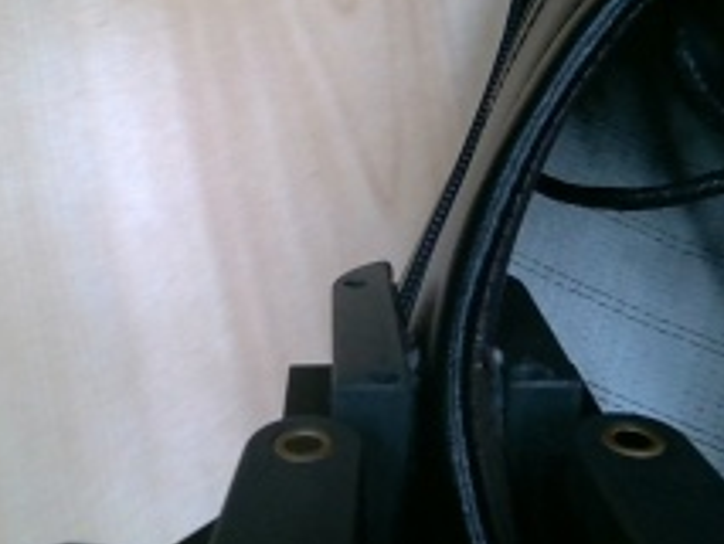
Q1. Pixel (239,232) is how far from the camera? Reply in plain English.
A1. It's about 17.2 centimetres away.

Q2. What distance separates pixel (198,419) from the camera? Reply in plain English.
A2. Looks like 16.8 centimetres.

Q3. What is the depth value of pixel (103,175)? Reply in plain English.
A3. Roughly 17.5 centimetres.

Q4. What's the distance from my viewpoint to pixel (56,334)? Reply in plain English.
A4. Maybe 17.1 centimetres.

Q5. Would you say pixel (236,426) lies more than 8.2 centimetres from where the camera is?
A5. Yes

Q6. Find the distance between pixel (86,69) and the camera. Reply in plain English.
A6. That's 17.8 centimetres.

Q7. Give me the range from the camera to pixel (470,15). Reply in plain English.
A7. Pixel (470,15) sits about 17.5 centimetres away.

Q8. how far pixel (239,232) from pixel (103,175)
Reply in plain English.
A8. Approximately 3.6 centimetres.

